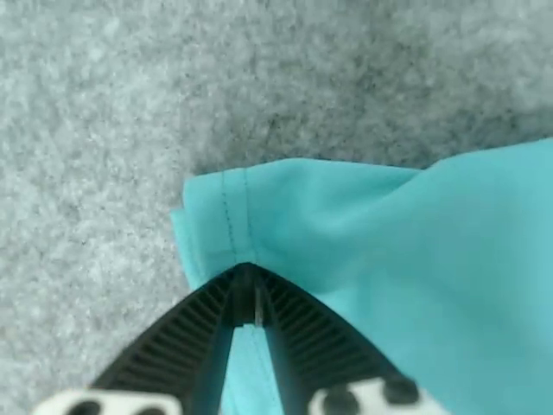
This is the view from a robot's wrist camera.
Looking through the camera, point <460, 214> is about 4 in away.
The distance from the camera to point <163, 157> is 5 in.
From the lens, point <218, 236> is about 5 in away.
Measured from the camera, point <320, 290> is 5 in away.
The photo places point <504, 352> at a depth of 5 in.
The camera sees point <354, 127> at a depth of 5 in.
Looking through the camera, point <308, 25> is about 4 in away.
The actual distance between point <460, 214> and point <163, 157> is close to 4 in.
